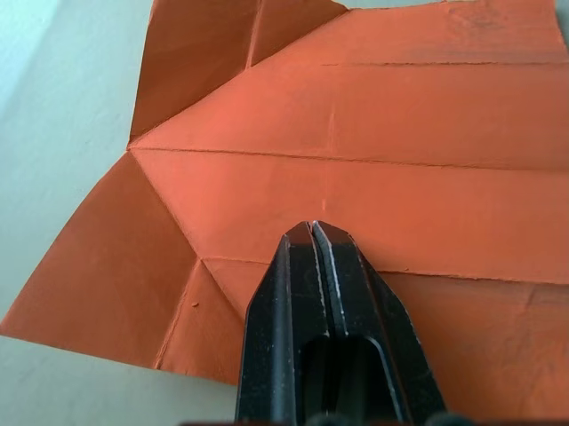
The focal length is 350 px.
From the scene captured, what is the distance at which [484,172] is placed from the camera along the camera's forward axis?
10.6 centimetres

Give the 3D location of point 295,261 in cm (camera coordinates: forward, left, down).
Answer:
(7.0, -0.2, 1.0)

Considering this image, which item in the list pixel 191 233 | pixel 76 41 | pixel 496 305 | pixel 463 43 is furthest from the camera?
pixel 76 41

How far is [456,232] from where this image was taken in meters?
0.097

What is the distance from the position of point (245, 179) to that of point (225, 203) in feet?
0.035

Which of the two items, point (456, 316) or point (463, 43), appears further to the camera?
point (463, 43)

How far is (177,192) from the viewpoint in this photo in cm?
11.4

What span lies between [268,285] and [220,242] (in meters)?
0.039

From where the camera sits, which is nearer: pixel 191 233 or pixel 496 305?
pixel 496 305

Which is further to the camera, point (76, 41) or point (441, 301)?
point (76, 41)

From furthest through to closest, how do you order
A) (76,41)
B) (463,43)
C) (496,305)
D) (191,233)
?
(76,41), (463,43), (191,233), (496,305)

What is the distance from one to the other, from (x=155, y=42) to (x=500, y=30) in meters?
0.129

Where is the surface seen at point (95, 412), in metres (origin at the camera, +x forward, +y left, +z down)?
(0.085, 0.046, 0.049)

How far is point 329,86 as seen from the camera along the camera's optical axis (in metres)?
0.130

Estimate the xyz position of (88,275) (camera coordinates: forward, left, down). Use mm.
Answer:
(93, 52, 17)

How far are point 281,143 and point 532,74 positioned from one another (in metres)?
0.091

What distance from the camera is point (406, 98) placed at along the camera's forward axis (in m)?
0.122

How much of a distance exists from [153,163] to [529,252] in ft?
0.384

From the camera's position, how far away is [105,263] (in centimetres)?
9.6

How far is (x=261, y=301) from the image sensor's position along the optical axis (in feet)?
0.219

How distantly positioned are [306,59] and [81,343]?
4.80 inches

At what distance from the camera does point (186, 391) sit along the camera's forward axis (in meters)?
0.085

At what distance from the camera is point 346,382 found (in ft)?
0.199
